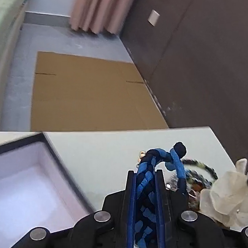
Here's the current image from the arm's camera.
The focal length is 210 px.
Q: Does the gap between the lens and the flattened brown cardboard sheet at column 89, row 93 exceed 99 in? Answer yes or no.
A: No.
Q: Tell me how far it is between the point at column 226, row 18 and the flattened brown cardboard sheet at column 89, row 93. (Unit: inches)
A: 30.3 in.
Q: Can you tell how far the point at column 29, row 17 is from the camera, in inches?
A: 54.4 in.
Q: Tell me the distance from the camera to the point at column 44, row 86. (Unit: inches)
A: 39.7 in.
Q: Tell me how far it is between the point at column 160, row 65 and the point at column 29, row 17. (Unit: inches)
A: 43.6 in.
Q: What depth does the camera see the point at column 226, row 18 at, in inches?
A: 29.3 in.
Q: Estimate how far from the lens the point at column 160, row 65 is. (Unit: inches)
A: 46.9 in.
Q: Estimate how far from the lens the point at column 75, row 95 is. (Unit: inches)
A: 40.6 in.
